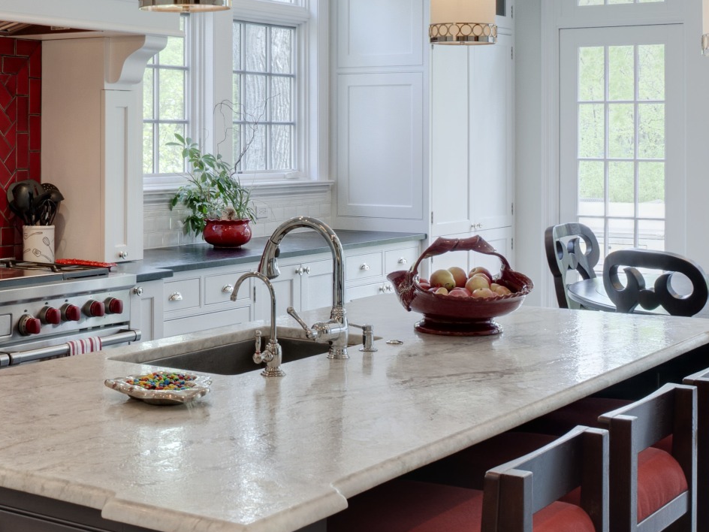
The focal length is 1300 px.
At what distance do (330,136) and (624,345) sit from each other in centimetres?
385

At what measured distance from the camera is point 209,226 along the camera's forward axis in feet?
19.1

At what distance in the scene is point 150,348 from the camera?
3076 millimetres

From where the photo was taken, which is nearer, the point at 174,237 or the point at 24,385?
the point at 24,385

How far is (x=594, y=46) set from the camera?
7.63 m

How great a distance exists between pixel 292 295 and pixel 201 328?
2.14 feet

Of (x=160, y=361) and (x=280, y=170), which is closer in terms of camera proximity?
(x=160, y=361)

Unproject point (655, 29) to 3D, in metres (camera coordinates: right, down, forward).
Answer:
(1.67, -1.33, 7.44)

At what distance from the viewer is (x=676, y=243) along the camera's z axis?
7485mm

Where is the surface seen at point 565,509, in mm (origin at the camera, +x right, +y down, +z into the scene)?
(384, 447, 2526)

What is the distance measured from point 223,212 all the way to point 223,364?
2.76 meters

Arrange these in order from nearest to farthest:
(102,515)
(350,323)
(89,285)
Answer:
(102,515) < (350,323) < (89,285)

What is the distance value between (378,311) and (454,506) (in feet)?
4.91

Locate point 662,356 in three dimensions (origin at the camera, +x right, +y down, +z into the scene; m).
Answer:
(0.74, 0.21, 3.30)

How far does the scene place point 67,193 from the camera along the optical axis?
512 cm

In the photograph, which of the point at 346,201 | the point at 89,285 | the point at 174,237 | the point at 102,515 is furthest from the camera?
the point at 346,201

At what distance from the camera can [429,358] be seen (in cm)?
317

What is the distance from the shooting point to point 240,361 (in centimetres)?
330

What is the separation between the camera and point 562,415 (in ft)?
11.2

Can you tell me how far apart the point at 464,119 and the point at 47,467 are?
5344mm

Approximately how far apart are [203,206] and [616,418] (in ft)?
12.1

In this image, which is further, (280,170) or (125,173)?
(280,170)

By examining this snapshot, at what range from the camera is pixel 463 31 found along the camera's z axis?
3.56 metres
